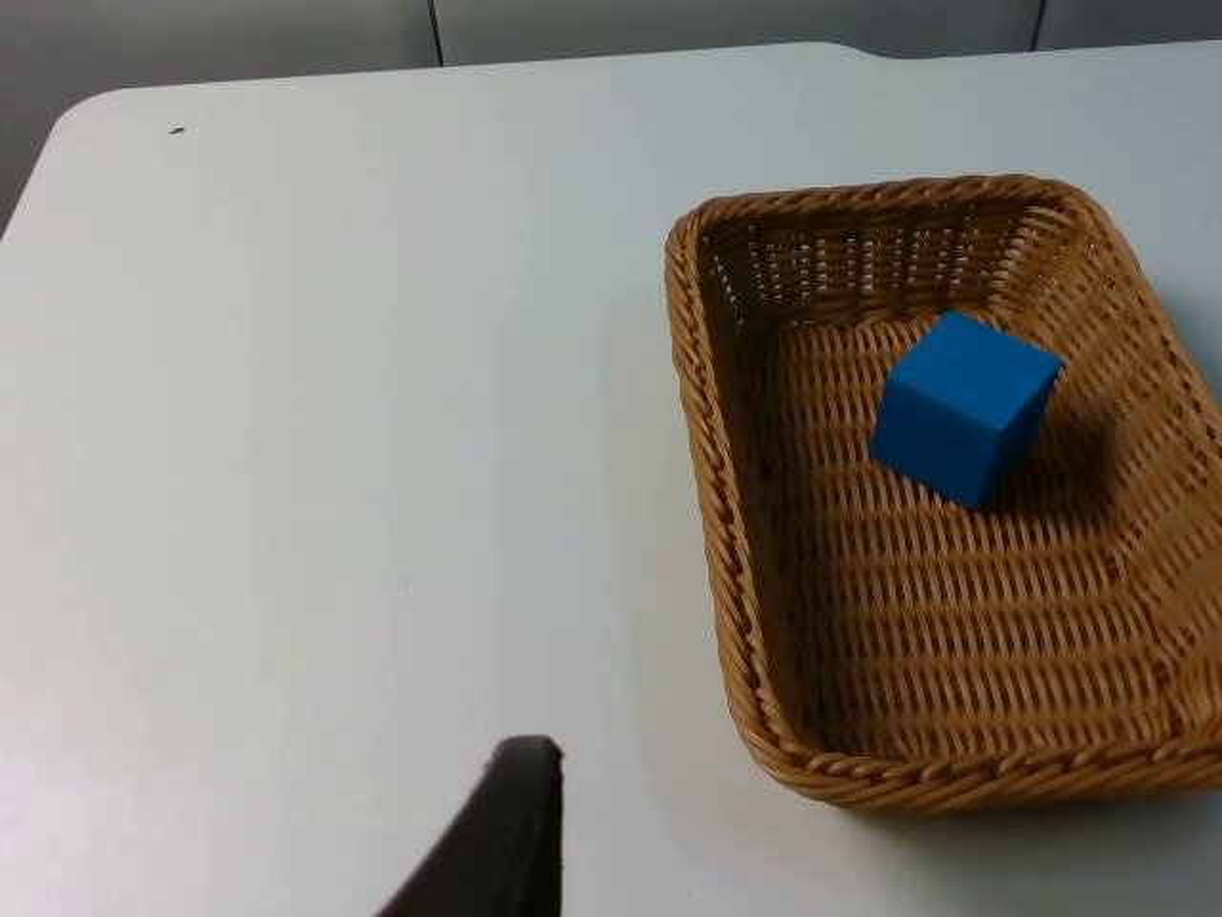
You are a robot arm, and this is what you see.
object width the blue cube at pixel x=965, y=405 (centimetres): 6.3
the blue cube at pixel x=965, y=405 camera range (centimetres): 45.9
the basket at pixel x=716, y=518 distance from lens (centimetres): 42.8
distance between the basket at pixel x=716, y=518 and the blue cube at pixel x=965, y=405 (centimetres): 11.3
